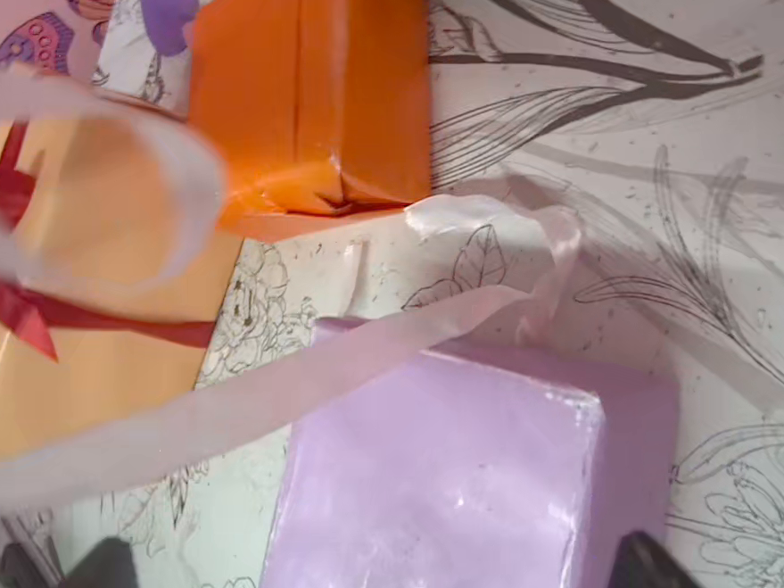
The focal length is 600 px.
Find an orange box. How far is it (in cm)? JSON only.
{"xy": [311, 109], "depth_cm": 29.4}
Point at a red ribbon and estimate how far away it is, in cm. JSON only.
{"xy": [26, 310], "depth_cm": 34.0}
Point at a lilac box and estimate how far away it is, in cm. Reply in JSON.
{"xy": [466, 492], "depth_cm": 20.0}
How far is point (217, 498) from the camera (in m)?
0.398
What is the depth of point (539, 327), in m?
0.274
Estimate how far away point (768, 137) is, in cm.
23.4
